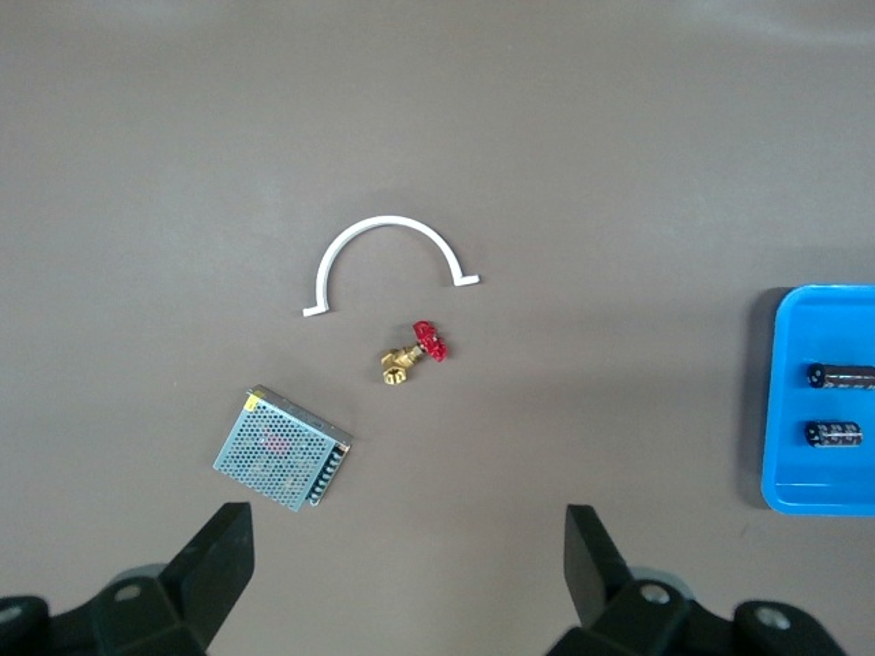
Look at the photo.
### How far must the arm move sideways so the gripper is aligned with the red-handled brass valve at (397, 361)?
4 cm left

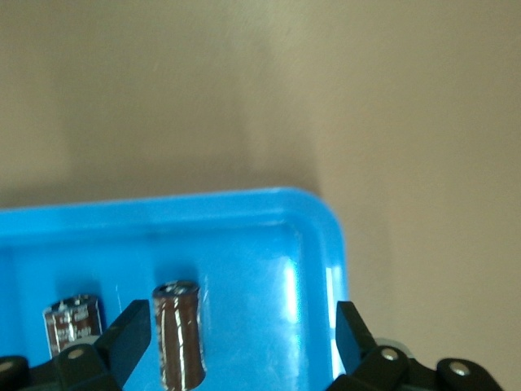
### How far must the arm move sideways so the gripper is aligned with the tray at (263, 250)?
1 cm right

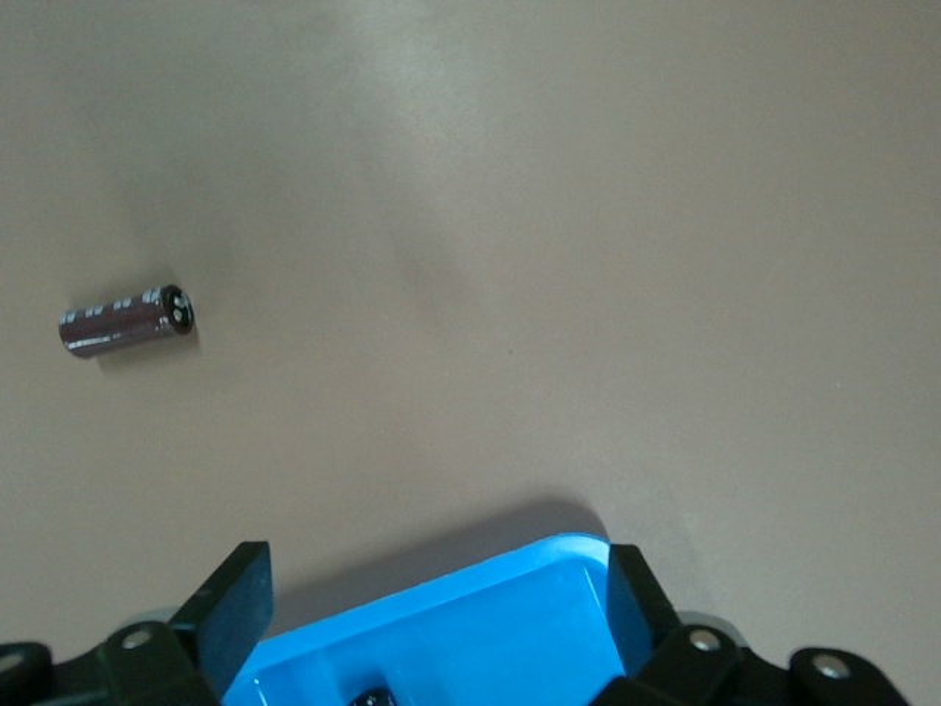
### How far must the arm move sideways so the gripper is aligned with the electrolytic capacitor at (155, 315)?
16 cm left

